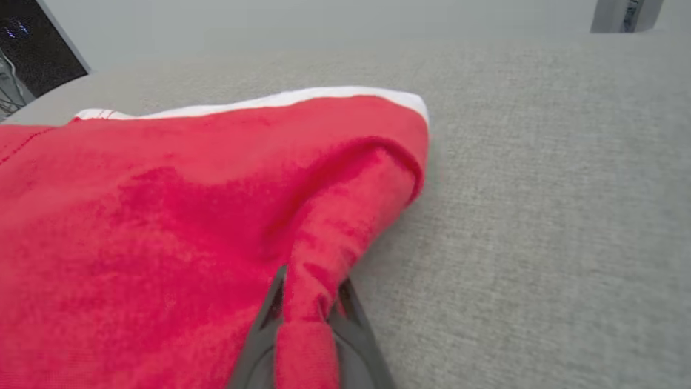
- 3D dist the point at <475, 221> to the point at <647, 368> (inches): 2.8
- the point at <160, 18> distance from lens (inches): 24.7
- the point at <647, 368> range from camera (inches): 4.4
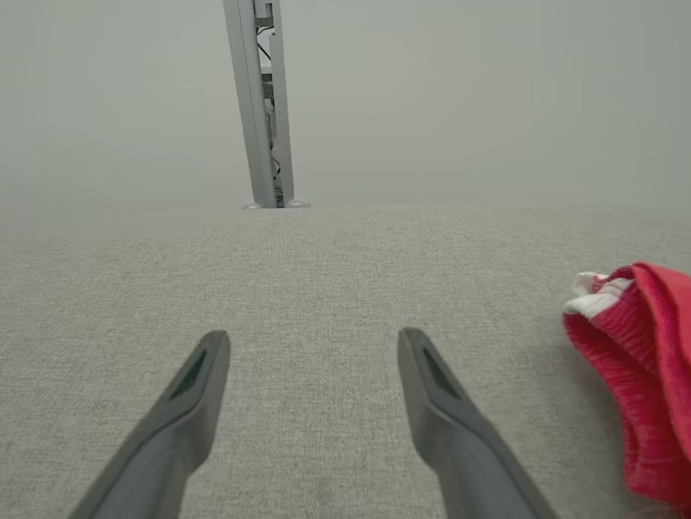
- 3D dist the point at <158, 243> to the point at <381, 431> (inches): 8.7
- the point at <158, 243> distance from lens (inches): 12.2
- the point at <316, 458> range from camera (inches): 6.6
